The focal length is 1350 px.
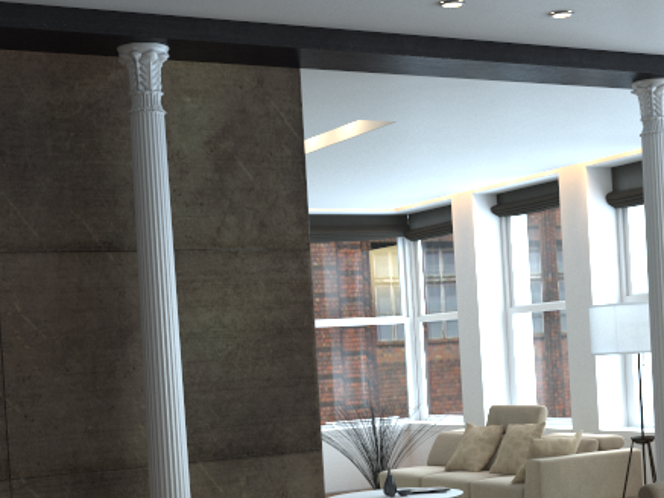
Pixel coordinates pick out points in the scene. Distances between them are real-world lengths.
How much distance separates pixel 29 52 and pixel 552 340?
25.2 feet

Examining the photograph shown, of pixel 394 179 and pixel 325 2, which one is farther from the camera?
pixel 394 179

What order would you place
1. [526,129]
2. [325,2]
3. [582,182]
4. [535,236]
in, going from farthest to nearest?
[535,236] → [582,182] → [526,129] → [325,2]

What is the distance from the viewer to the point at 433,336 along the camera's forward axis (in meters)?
14.8

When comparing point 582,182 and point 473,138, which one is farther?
point 582,182

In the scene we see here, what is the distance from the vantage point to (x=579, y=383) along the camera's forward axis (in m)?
11.9

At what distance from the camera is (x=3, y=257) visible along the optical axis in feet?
20.0

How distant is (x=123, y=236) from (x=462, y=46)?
1912 millimetres

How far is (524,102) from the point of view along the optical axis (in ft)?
28.2

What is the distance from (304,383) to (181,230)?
38.1 inches

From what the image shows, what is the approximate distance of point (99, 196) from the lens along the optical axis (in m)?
6.31

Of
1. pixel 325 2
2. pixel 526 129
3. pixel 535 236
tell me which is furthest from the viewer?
pixel 535 236

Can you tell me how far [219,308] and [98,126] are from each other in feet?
3.31

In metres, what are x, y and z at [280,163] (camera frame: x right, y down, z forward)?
(-0.25, -0.42, 6.73)

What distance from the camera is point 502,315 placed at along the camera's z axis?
13516 millimetres

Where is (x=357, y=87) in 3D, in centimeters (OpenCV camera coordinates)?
(15, -92, 786)

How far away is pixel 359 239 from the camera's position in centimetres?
1486

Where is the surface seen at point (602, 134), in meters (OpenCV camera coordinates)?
(2.01, -0.85, 10.04)

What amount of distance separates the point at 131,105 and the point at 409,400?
9.14 metres

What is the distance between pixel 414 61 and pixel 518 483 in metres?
4.63

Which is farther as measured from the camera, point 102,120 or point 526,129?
point 526,129

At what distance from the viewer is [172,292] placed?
20.0 ft

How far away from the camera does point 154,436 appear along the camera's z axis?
19.8ft
